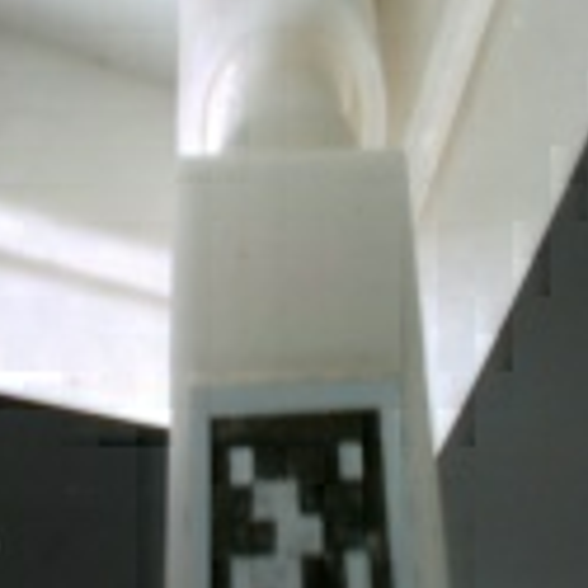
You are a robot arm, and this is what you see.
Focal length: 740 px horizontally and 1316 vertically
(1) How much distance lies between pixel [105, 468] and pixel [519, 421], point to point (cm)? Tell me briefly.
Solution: Roughly 11 centimeters in a straight line.
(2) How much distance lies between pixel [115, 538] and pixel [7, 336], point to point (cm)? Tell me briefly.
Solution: Roughly 9 centimeters in a straight line.
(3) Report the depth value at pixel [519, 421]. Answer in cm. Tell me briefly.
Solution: About 20 centimeters from the camera.
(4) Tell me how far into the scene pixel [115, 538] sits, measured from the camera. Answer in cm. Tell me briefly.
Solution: I'd say 22 centimeters.
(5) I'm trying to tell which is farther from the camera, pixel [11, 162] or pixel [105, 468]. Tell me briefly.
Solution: I think pixel [105, 468].
